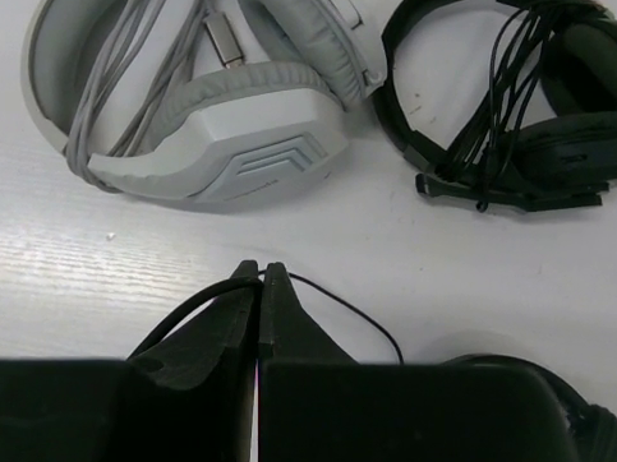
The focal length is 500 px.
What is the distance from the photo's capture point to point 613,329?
354 millimetres

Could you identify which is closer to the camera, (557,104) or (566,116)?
(566,116)

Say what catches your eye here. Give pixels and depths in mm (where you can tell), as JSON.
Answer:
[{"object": "black headphones", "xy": [578, 124], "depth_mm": 297}, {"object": "grey-white headphones", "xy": [234, 151], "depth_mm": 258}, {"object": "thin black cable", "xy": [358, 312]}]

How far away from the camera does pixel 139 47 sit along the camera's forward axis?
292mm

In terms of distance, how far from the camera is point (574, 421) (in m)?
0.318

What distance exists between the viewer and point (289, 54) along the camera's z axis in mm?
311

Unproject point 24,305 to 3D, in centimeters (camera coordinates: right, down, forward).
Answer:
(-18.5, 4.9, 31.8)

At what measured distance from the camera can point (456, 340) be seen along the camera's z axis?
0.342 metres

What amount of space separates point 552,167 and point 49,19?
0.327 metres

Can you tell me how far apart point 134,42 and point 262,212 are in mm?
140

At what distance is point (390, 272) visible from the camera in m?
0.344

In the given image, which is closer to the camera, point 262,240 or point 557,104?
point 262,240

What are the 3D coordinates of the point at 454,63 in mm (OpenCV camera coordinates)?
(107, -124, 371)

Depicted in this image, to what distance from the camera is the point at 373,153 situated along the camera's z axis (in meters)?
0.355

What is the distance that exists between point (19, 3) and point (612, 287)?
469mm

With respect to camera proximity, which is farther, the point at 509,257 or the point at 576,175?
the point at 509,257

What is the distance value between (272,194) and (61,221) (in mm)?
143

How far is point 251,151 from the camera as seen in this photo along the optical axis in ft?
0.860
